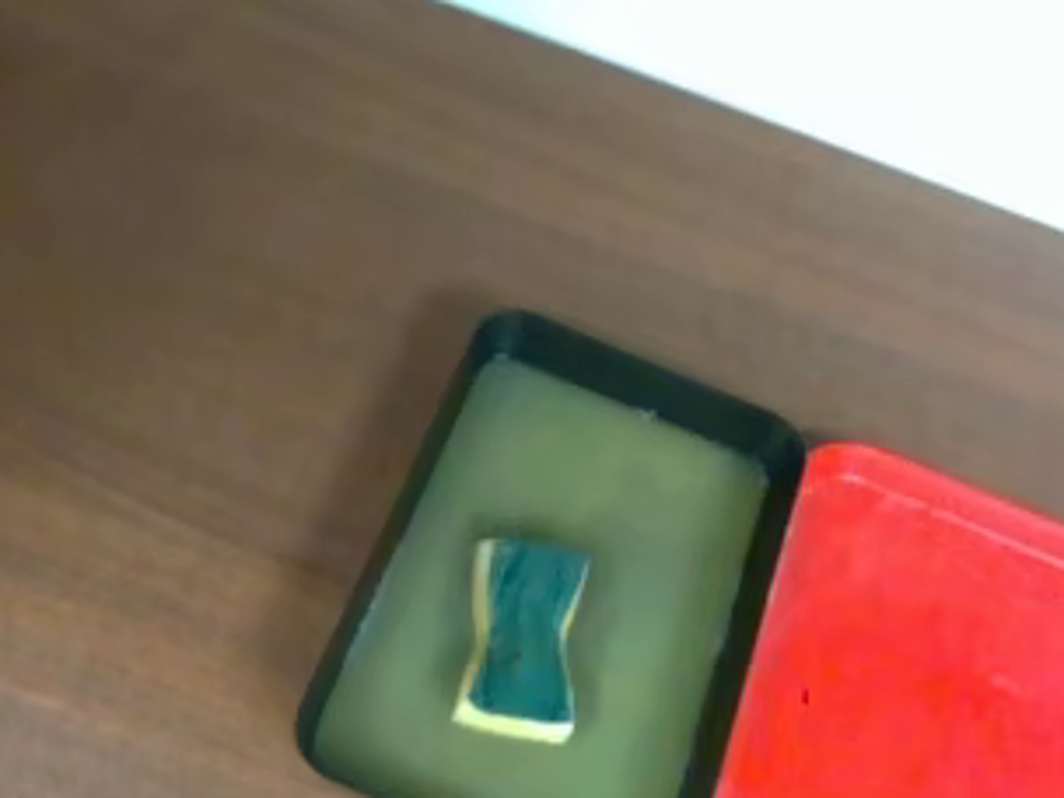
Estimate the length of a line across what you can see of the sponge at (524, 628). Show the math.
Real size: about 9.5 cm
Endpoints: (510, 737), (536, 543)
Size in the image = sqrt((536 - 510)^2 + (737 - 543)^2) = 196 px
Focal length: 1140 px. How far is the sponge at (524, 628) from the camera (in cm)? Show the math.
Distance = focal length * real size / size in the image = 1140 * 9.5 / 196 = 55.3 cm
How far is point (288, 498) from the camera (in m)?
0.583
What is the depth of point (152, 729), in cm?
52.4
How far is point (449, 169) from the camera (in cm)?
69.2
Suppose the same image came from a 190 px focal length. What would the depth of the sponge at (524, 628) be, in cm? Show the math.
Distance = focal length * real size / size in the image = 190 * 9.5 / 196 = 9.2 cm
